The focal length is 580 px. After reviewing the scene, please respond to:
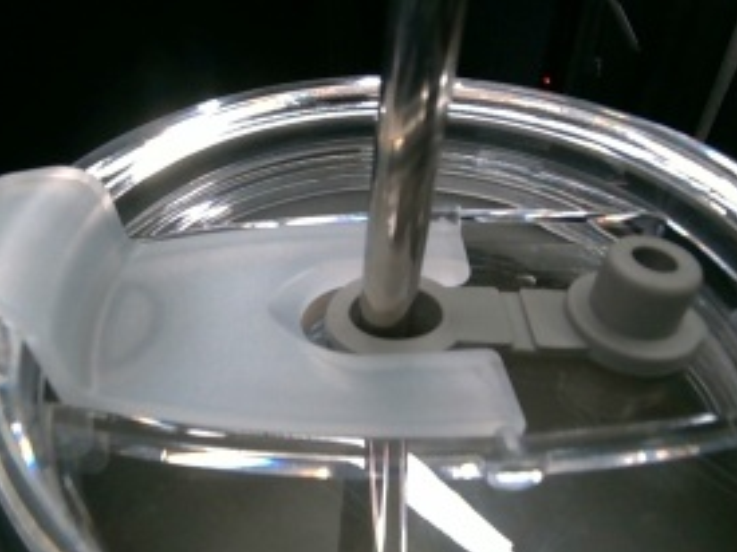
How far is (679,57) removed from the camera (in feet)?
5.951

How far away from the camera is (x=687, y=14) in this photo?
1.741 m

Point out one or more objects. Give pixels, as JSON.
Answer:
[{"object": "shiny metal straw", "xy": [408, 156]}, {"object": "small grey plug", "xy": [644, 293]}, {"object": "clear lid", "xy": [422, 344]}]

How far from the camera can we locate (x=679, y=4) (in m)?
1.729

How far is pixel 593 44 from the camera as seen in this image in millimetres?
1484

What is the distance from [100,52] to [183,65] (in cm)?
18.4

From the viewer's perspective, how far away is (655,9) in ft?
5.753

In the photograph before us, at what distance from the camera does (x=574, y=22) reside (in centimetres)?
146.8

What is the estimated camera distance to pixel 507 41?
61.03 inches

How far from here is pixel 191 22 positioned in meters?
1.247

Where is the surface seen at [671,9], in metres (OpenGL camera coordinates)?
(0.892, 0.787, -1.744)

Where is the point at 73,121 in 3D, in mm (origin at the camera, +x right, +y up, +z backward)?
(-614, 321, -1184)
